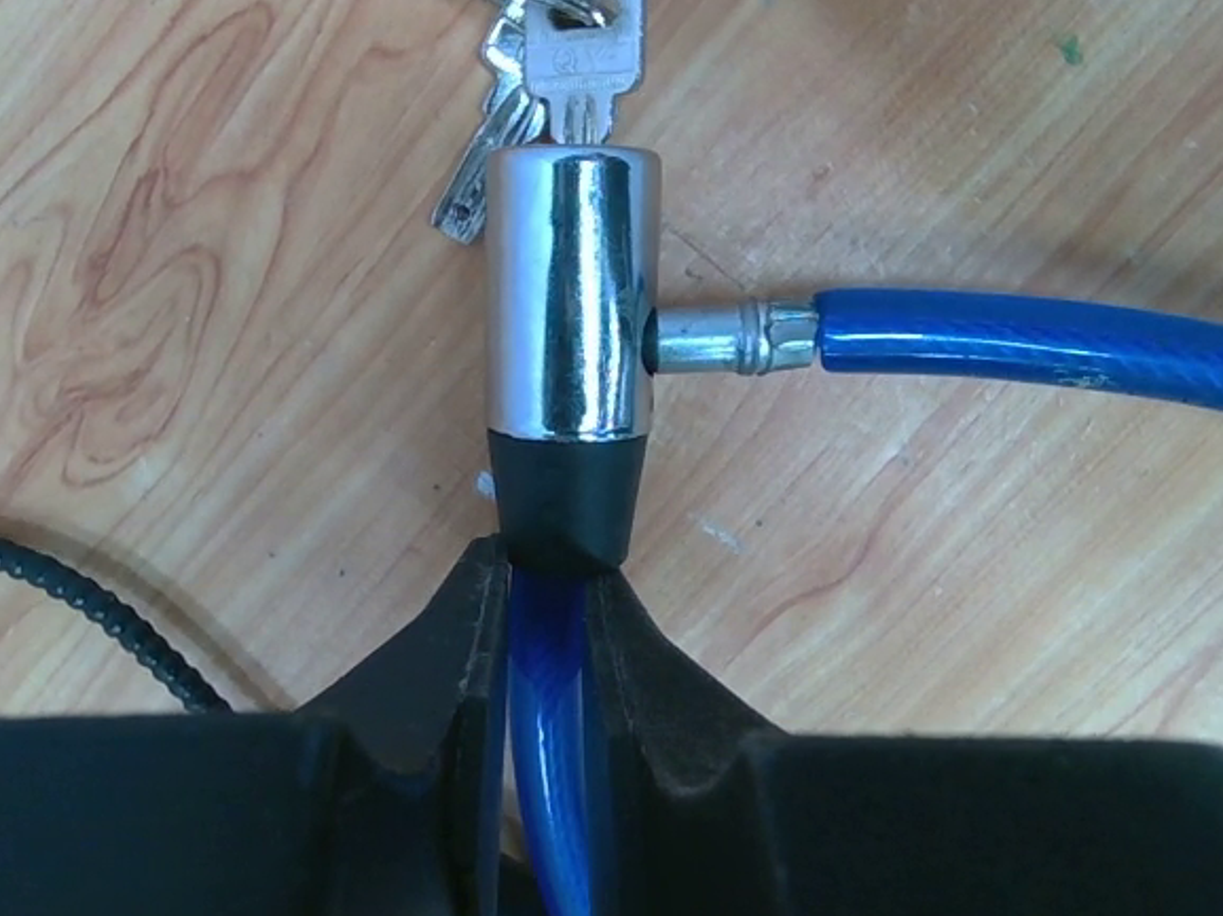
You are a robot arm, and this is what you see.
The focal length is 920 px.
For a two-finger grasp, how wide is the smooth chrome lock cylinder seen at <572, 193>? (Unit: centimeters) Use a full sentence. Edge to edge, the smooth chrome lock cylinder seen at <572, 193> spans 2.2 cm.
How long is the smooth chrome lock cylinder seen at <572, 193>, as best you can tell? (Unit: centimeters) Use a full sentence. Physically, the smooth chrome lock cylinder seen at <572, 193> is about 5.9 cm in length.
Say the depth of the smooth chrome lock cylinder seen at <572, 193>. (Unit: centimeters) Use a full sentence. The distance between the lens and the smooth chrome lock cylinder seen at <572, 193> is 12.0 cm.
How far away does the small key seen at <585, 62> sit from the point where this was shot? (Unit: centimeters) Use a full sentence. The z-distance from the camera to the small key seen at <585, 62> is 13.2 cm.
